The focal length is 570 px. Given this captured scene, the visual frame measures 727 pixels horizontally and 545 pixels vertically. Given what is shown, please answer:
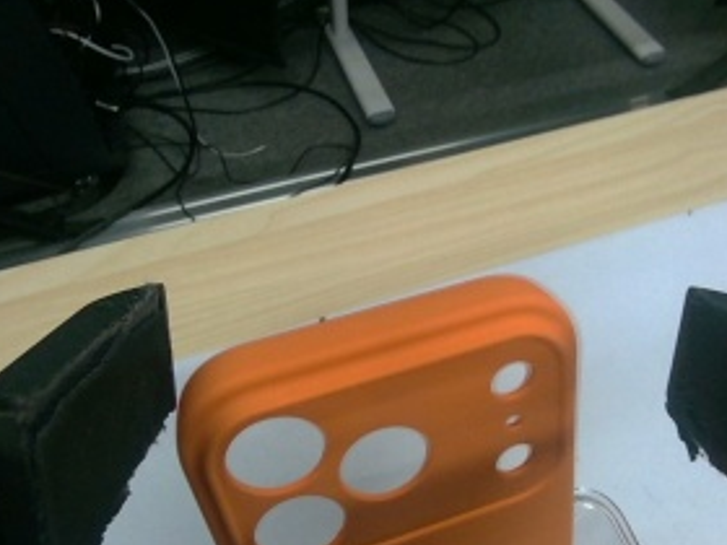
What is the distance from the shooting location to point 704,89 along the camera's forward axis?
1.337 meters

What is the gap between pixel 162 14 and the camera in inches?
55.24

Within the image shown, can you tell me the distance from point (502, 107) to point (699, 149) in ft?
3.607

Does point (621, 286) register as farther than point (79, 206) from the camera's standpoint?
No

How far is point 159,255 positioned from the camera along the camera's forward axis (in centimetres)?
31.5

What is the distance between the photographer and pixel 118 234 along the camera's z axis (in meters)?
1.212

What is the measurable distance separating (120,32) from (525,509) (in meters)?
1.536

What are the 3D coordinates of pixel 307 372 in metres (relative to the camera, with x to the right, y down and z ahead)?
(-0.009, 0.016, 0.090)

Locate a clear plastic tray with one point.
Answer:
(606, 530)

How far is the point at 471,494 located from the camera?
10.9 centimetres

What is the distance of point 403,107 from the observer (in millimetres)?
1399

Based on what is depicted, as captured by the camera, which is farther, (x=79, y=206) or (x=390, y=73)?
(x=390, y=73)

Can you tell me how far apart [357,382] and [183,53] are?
1618 millimetres

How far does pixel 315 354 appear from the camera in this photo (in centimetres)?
9.1

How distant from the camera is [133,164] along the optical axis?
1.327m

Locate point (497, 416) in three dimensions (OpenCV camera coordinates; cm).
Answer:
(2.4, 2.6, 10.1)

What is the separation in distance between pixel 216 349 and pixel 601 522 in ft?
0.612

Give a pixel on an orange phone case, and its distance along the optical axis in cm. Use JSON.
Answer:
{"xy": [393, 458], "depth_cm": 22.5}

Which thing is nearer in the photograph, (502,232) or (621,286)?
(621,286)
